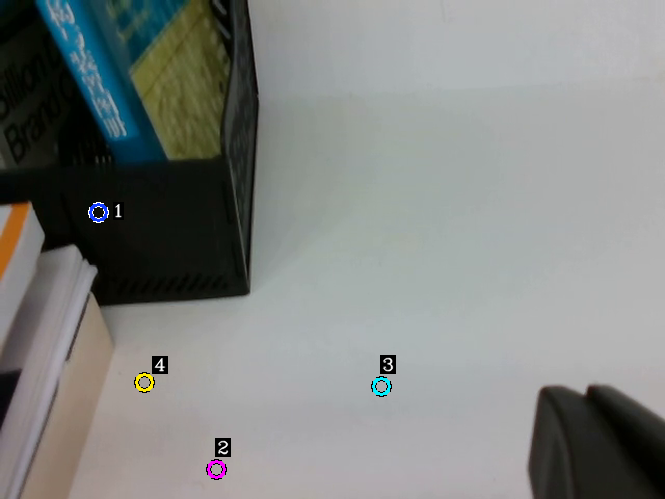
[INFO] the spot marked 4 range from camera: 13 inches
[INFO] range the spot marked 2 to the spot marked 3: 4 inches
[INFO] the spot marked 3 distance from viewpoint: 13 inches
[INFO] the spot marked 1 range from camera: 13 inches
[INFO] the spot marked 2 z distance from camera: 11 inches
